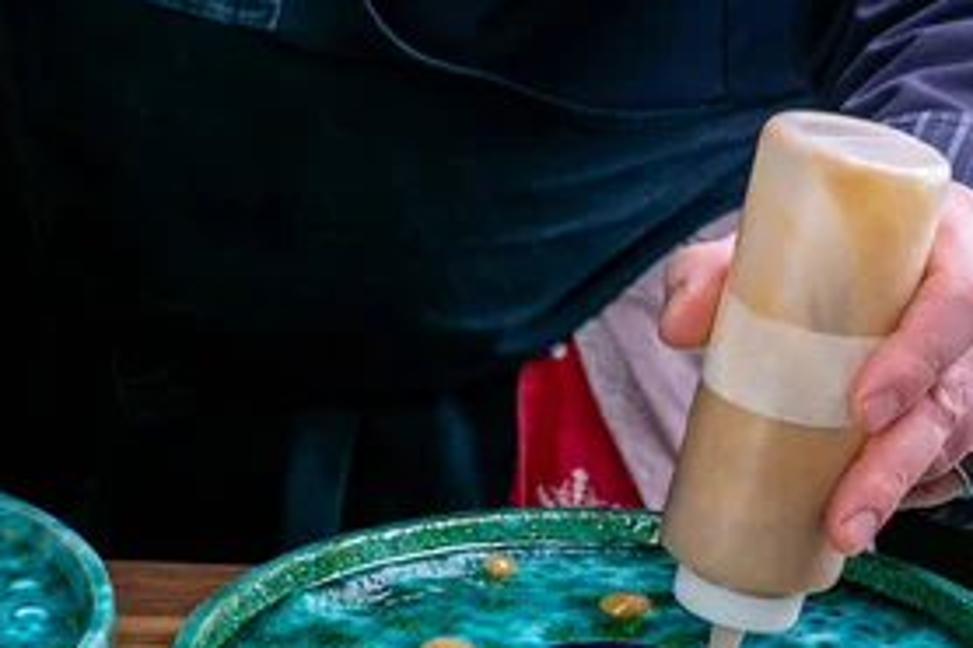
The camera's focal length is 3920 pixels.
1. How much is the distance from the plastic squeeze bottle near [796, 366] to the bottle cap near [733, 607], in millimetres? Roughly is fine. Tell me briefly.
That's roughly 88 millimetres.
